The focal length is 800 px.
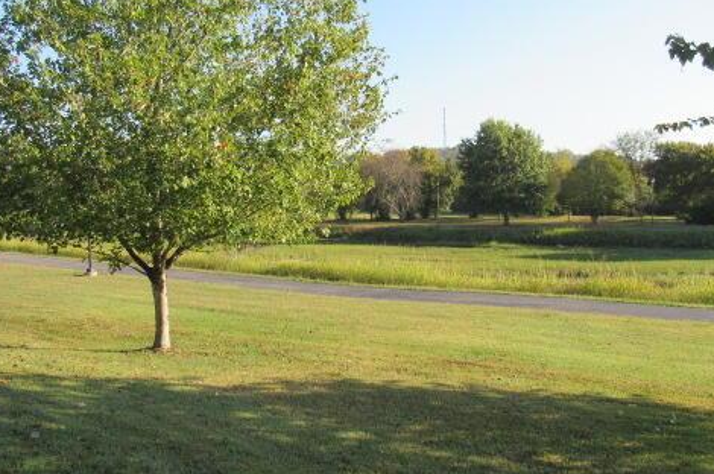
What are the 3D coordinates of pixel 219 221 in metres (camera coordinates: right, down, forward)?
(-1.95, -0.23, 11.32)

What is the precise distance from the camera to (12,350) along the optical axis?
12.3 metres

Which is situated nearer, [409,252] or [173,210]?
[173,210]

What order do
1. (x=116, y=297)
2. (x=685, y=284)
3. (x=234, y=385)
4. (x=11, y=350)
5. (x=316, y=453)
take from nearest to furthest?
1. (x=316, y=453)
2. (x=234, y=385)
3. (x=11, y=350)
4. (x=116, y=297)
5. (x=685, y=284)

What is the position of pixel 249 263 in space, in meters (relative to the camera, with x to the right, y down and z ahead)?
(-4.93, 1.22, 36.67)

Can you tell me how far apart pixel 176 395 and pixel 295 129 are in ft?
13.1

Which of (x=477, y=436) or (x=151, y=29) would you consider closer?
(x=477, y=436)

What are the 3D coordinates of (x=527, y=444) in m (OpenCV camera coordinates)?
(1.62, 1.96, 7.66)

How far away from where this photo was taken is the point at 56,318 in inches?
664

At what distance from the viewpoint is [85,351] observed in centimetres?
1258

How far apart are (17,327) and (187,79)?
25.4 feet

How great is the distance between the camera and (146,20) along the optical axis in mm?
10409

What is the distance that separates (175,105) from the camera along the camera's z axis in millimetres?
10366

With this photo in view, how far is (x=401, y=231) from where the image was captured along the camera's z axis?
3100 inches

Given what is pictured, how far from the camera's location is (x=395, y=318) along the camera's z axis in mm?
19326

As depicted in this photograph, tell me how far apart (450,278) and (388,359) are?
1898 centimetres

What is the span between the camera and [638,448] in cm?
769

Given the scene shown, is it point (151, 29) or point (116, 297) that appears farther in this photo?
point (116, 297)

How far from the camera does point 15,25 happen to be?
10587 mm

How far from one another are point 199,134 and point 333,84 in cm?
262

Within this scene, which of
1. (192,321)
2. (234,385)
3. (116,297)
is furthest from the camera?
(116,297)

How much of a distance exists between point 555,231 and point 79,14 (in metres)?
63.0

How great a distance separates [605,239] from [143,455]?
61240 mm
